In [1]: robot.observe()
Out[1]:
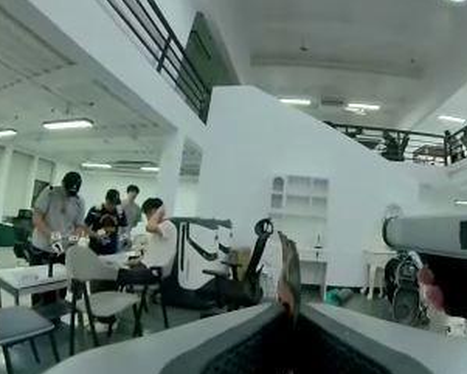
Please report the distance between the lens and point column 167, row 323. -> 2.42 m
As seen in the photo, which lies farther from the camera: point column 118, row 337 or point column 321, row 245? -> point column 321, row 245
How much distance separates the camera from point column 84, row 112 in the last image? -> 4.19 m
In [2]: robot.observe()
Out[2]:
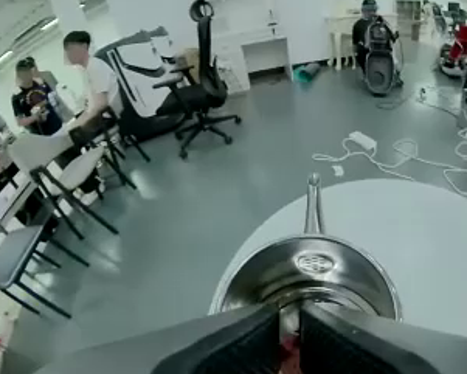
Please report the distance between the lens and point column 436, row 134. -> 1.43 m
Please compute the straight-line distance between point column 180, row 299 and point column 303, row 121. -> 1.88 m
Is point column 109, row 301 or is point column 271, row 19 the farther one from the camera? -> point column 271, row 19
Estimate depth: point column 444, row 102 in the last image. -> 1.73 m
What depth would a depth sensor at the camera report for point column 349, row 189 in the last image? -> 0.51 m
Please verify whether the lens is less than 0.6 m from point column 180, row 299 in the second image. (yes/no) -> no
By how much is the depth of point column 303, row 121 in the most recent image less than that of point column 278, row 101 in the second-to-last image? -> 2.47 m
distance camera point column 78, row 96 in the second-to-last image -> 3.53 m
